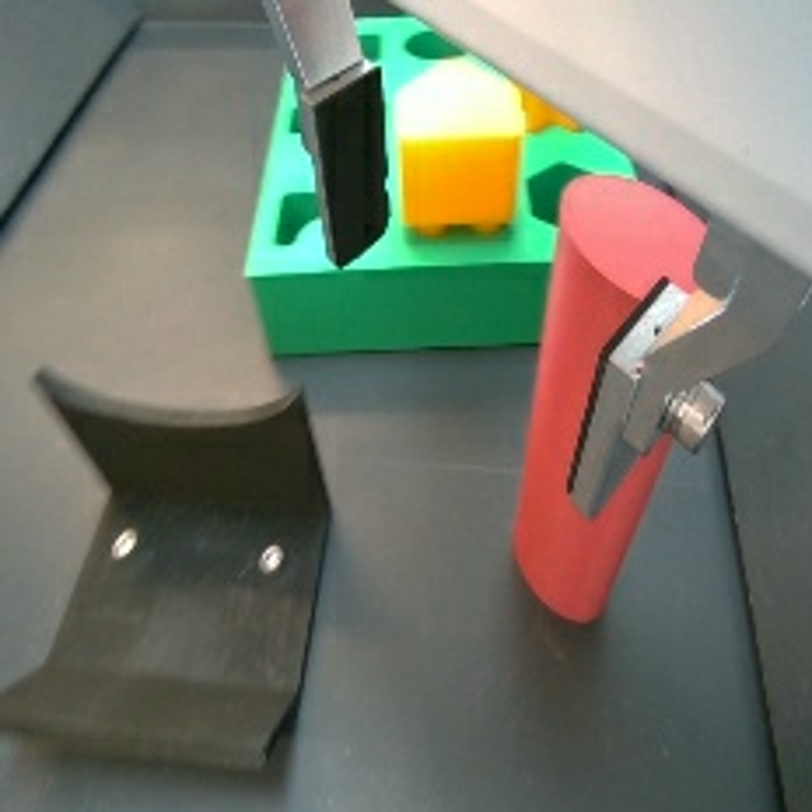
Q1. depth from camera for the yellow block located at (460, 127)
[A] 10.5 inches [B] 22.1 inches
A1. [A]

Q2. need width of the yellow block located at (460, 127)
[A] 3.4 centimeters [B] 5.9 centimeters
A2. [B]

